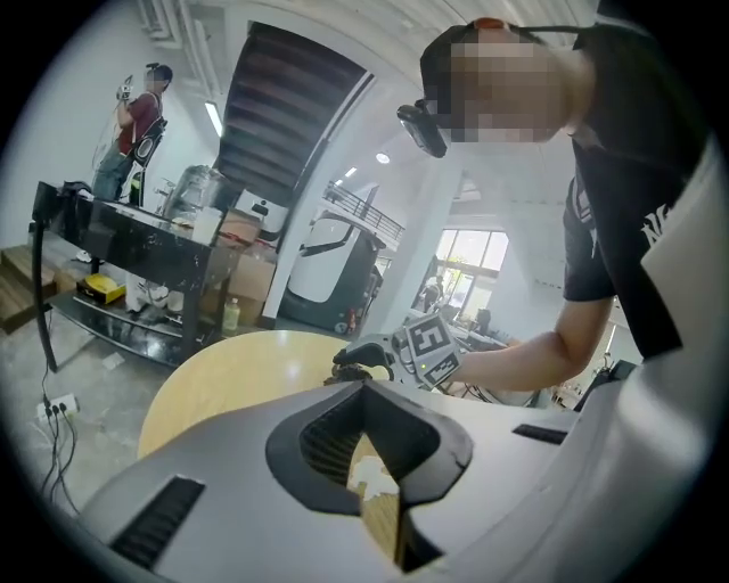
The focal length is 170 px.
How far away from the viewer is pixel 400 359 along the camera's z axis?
256 mm

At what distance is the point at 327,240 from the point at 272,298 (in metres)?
0.67

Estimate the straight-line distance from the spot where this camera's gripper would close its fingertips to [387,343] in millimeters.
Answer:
189

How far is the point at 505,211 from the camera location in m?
2.06

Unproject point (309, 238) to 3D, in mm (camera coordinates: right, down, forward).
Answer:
(-494, -473, 1493)

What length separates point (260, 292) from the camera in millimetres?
1023

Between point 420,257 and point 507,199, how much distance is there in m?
2.15

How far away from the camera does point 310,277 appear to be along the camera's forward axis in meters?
1.45

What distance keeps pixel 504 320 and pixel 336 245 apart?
5256 millimetres

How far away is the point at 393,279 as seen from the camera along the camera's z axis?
4.654ft

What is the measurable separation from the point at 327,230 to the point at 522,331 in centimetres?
542.8

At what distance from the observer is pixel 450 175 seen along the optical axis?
129.7 centimetres

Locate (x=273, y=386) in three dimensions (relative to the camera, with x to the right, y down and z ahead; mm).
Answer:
(-149, 160, 247)

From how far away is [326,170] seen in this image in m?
1.05

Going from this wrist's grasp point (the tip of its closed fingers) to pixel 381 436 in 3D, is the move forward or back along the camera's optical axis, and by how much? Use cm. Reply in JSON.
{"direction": "back", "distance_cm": 2.9}

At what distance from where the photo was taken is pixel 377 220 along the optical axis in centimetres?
731.1

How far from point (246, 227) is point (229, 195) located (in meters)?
0.71

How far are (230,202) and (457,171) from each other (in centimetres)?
236.2

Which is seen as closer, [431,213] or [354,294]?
[431,213]

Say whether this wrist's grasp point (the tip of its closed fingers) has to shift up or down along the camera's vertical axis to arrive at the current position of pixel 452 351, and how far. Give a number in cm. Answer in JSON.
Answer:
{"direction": "down", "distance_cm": 2.8}

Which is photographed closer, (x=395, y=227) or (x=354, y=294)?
(x=354, y=294)

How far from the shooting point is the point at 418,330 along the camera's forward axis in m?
0.25

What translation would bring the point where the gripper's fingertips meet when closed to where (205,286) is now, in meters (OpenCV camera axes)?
(-0.477, -0.066, 0.297)

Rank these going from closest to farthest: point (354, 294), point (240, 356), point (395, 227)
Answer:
1. point (240, 356)
2. point (354, 294)
3. point (395, 227)

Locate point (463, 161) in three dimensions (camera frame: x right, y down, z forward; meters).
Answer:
(0.985, -1.289, 1.337)

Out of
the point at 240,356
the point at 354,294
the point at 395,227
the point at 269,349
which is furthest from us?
the point at 395,227

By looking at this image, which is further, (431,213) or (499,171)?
(499,171)
